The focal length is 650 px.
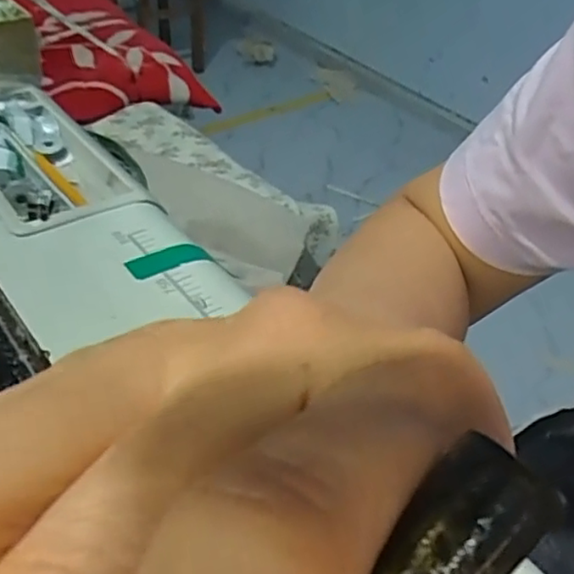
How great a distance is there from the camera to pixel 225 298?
13.39 inches

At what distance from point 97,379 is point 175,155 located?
3.433ft

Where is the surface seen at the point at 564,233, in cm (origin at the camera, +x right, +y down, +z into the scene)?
(12.5, -2.4, 29.0)

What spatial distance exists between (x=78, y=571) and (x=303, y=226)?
94.8 centimetres

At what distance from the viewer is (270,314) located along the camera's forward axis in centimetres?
9.6

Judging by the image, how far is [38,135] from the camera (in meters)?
0.459

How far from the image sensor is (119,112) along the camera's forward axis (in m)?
1.196

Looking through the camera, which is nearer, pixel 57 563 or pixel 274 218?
pixel 57 563

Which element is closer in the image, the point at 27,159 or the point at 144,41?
the point at 27,159

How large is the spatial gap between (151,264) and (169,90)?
103.8cm

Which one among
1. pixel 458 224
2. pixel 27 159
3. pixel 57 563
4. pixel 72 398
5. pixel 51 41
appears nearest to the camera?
pixel 57 563

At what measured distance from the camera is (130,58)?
1246 millimetres

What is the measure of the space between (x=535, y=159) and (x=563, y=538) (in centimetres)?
28.1

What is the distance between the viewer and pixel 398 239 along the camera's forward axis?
0.315 meters

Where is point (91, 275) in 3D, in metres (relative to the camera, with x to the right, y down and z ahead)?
(-0.102, -0.006, 0.343)

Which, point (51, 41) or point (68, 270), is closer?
point (68, 270)

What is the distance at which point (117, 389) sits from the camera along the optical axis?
0.299ft

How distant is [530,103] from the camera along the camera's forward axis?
0.280m

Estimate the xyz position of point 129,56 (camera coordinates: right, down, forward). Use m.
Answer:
(-0.302, -0.442, 1.248)

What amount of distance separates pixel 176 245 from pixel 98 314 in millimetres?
71

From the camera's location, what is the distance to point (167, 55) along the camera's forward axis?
1.294m

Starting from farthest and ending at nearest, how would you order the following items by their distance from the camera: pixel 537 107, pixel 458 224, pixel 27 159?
pixel 27 159
pixel 458 224
pixel 537 107

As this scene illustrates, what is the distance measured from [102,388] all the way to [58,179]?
1.225 ft
